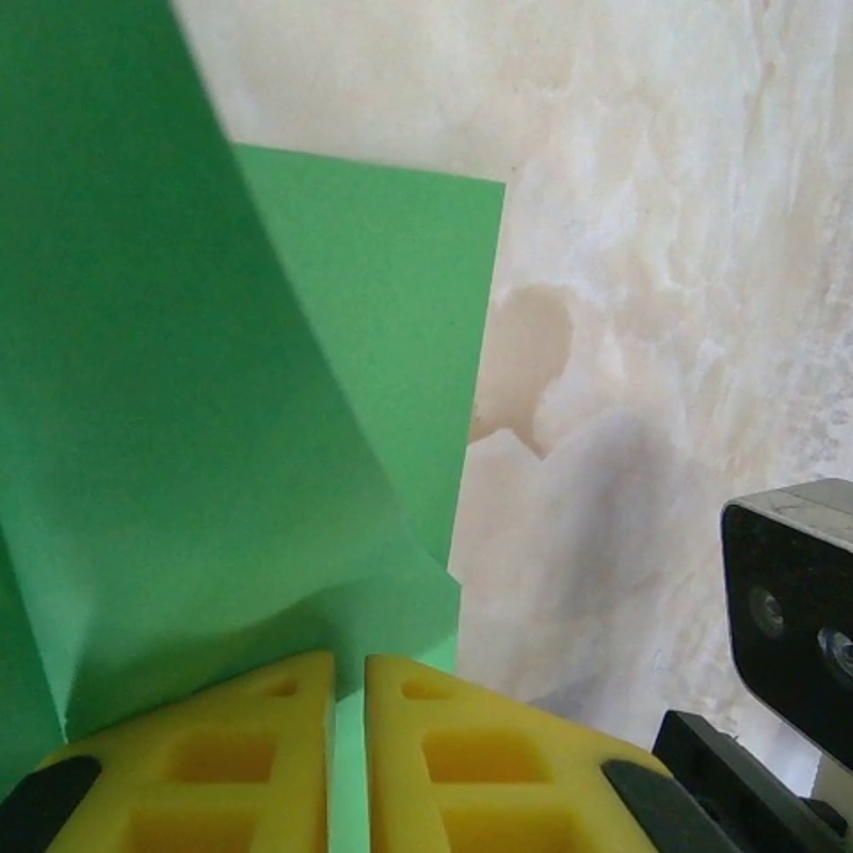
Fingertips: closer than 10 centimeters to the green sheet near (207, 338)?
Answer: Yes
